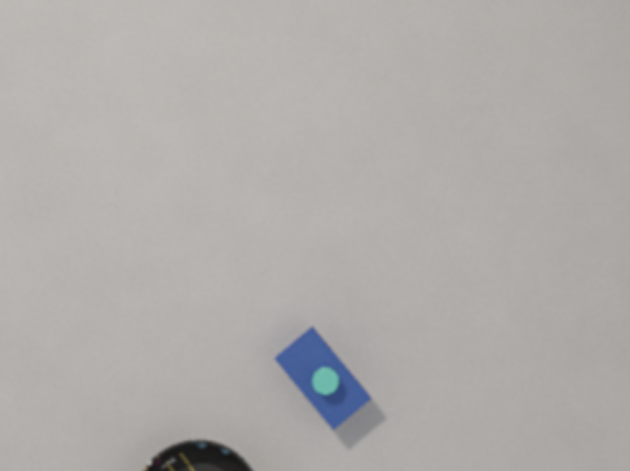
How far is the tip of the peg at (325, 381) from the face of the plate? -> 0.7 inches
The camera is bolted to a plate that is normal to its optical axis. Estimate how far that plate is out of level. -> 3°
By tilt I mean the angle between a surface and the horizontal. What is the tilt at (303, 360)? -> 0°
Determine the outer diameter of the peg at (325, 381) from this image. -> 0.8 inches
